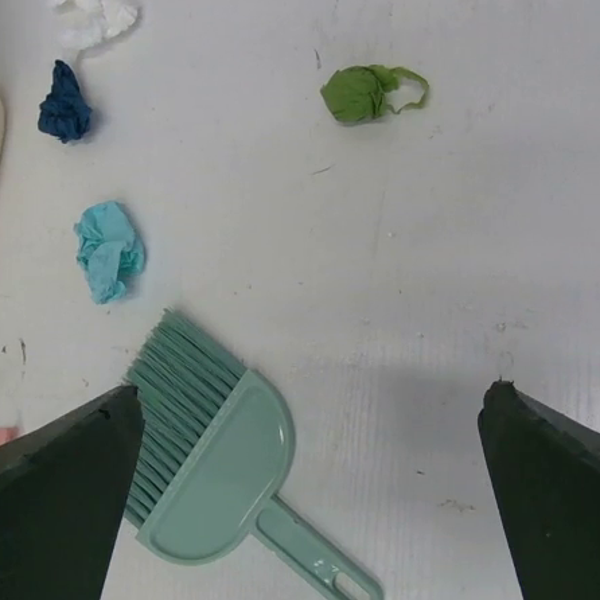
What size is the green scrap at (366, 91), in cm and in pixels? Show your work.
Real size ≈ 5.7 cm
Opposite edges: (324, 102), (423, 78)
Size in pixels = √((423 - 324)² + (102 - 78)²) = 102 px
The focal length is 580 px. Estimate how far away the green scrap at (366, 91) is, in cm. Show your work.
Distance = focal length × real size / size in pixels = 580 × 5.7 / 102 = 32.4 cm
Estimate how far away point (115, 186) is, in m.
0.38
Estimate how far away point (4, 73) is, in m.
0.42
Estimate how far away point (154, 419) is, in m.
0.34
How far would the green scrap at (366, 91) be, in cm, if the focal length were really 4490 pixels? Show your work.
Distance = focal length × real size / size in pixels = 4490 × 5.7 / 102 = 250.9 cm
